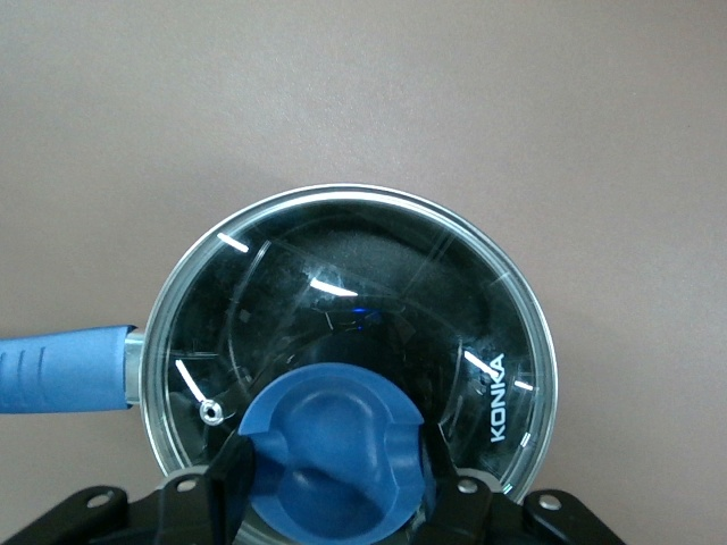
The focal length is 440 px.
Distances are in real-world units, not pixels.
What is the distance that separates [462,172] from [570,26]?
0.099 meters

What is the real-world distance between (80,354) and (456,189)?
0.207m

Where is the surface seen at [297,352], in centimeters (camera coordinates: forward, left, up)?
(16.7, 2.6, -2.8)

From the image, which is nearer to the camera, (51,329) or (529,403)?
(529,403)

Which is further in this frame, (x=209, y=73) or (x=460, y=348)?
(x=209, y=73)

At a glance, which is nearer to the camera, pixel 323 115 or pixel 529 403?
pixel 529 403

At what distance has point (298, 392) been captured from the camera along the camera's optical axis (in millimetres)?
132

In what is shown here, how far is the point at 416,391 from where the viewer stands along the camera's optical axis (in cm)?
17.7

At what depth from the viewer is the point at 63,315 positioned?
269 mm

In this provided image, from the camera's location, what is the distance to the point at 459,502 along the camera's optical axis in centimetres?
10.7

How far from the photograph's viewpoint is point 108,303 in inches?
10.54

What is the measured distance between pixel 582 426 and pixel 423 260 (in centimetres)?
17.6

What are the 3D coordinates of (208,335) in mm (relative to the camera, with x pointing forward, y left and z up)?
(186, 67, -25)

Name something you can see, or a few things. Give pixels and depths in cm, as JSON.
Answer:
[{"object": "blue knob", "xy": [335, 443], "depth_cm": 13.4}, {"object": "lid", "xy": [351, 330], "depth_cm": 17.9}]

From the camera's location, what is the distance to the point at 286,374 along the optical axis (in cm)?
13.1

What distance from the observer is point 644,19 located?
24.2 cm

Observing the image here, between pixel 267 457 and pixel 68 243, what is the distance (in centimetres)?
21.2

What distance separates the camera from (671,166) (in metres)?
0.252
